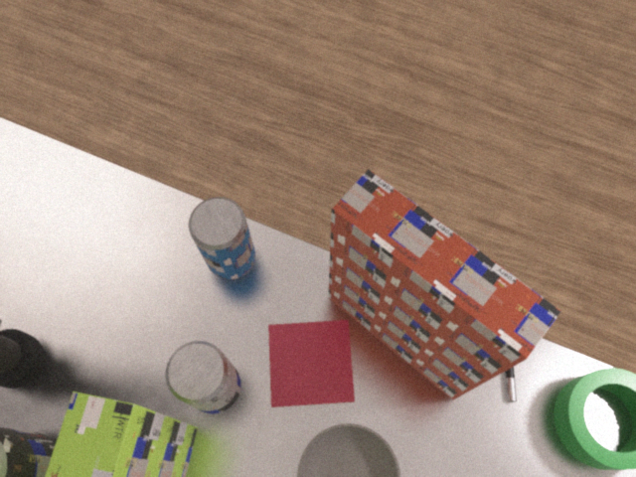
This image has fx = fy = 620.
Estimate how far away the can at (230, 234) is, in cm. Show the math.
Real size ≈ 6.2 cm
Edge pixels: (199, 250), (248, 225)
Size in pixels = sqrt((248 - 199)^2 + (250 - 225)^2) = 55 px
Distance from the camera = focal length * real size / size in pixels = 620 * 6.2 / 55 = 69.9 cm
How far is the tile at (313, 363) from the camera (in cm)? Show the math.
Real size ≈ 10.1 cm
Edge pixels: (269, 366), (351, 361)
Size in pixels = sqrt((351 - 269)^2 + (366 - 361)^2) = 82 px
Distance from the camera = focal length * real size / size in pixels = 620 * 10.1 / 82 = 76.4 cm
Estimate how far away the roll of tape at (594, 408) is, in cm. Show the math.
Real size ≈ 10.7 cm
Edge pixels: (594, 371), (594, 467)
Size in pixels = 467 - 371 = 96 px
Distance from the camera = focal length * real size / size in pixels = 620 * 10.7 / 96 = 69.1 cm
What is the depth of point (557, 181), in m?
1.702
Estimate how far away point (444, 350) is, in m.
0.617
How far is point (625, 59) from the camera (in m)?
1.845
